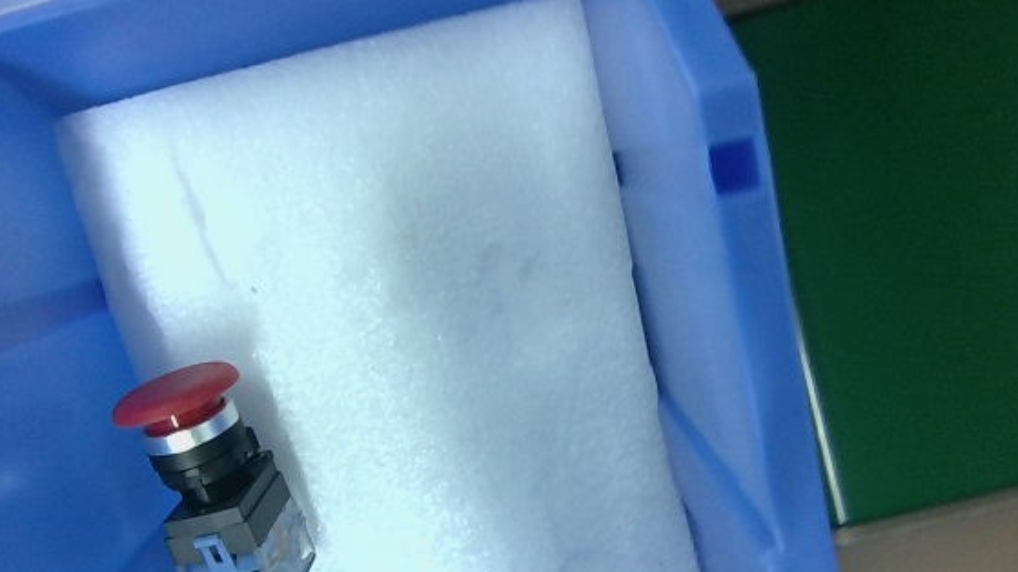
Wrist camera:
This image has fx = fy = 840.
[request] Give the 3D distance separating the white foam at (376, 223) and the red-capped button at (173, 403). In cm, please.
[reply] 8.0 centimeters
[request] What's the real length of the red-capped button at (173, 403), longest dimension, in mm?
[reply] 37 millimeters
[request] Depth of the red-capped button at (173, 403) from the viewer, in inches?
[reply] 9.5 inches
